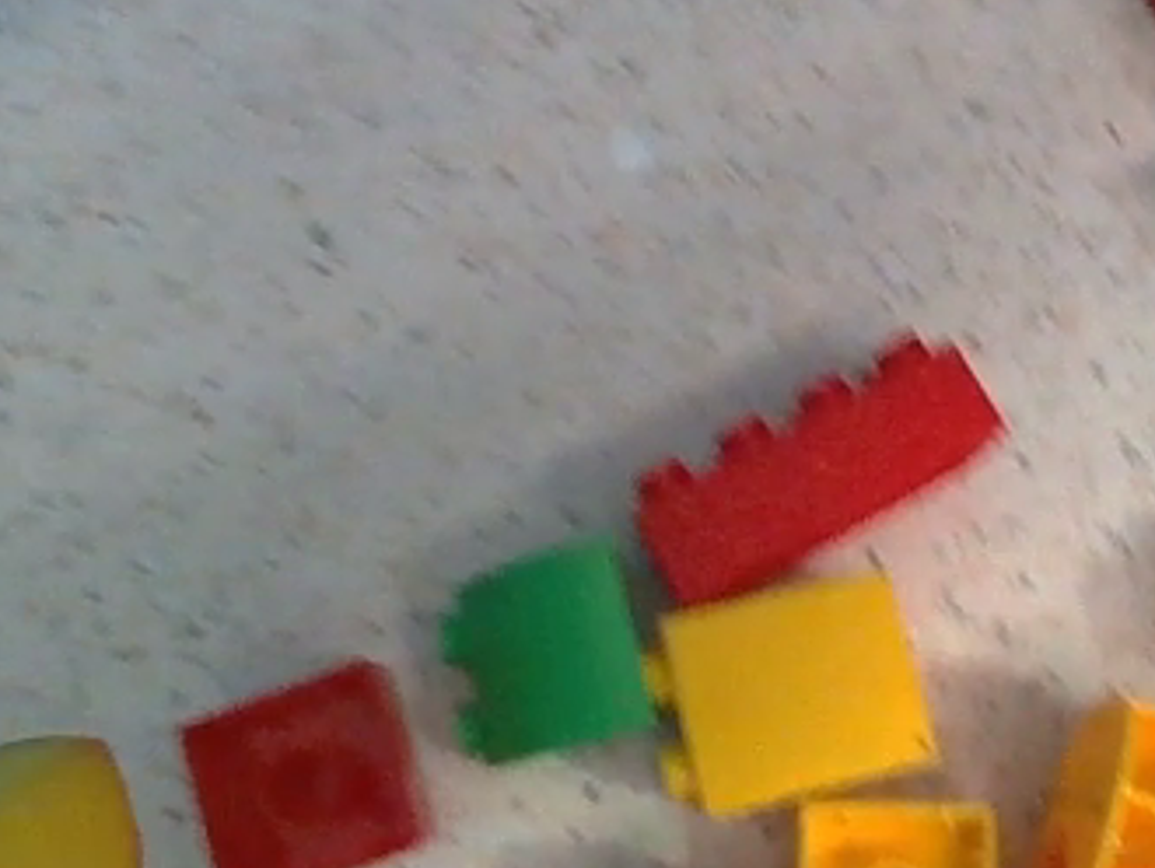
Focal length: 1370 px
Operator: If the small green brick at (544,649) is tapped gently on its left side as the camera sees it, so it shifts a bit, are the long red brick at (817,467) and the small green brick at (544,649) closer together or further apart afterwards?
Robot: closer together
Operator: Which would a vertical shutter slit moving right-to-left across the frame expose last, the small red brick at (302,785) or the long red brick at (817,467)?
Robot: the small red brick
Operator: Looking from the bottom of the picture upward, is the long red brick at (817,467) seen earlier than the small green brick at (544,649)?
Robot: no
Operator: Moving a pointer rightward across the image, is the small green brick at (544,649) reached after the small red brick at (302,785)?
Robot: yes
